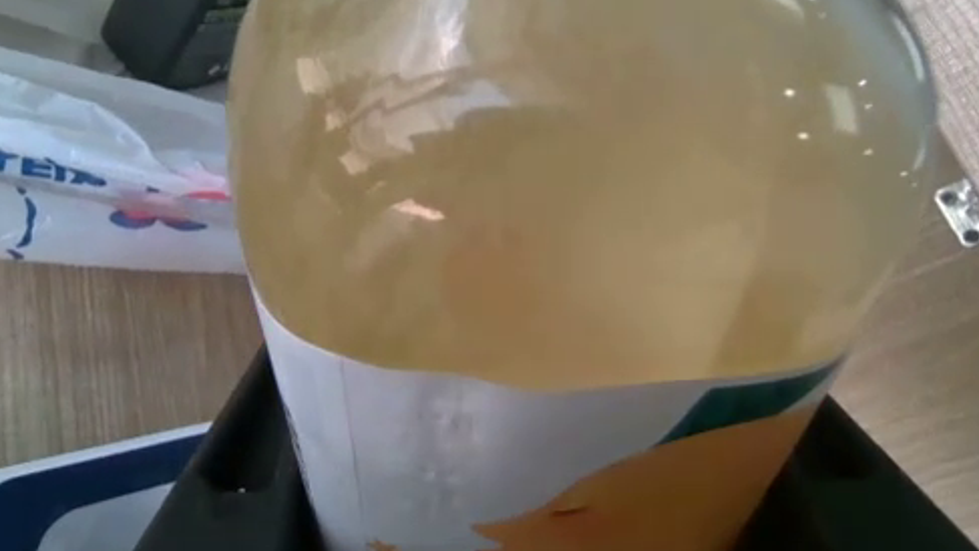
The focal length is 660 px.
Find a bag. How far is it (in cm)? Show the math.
Position in the image: (1, 153)
Endpoints: (11, 256), (33, 56)
Apparent size = sqrt((33 - 11)^2 + (256 - 56)^2) = 201 px
Actual size: about 6.3 cm
Distance from the camera = focal length * actual size / apparent size = 660 * 6.3 / 201 = 20.7 cm
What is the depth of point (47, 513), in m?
0.188
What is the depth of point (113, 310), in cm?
24.3
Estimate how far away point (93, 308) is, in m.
0.238
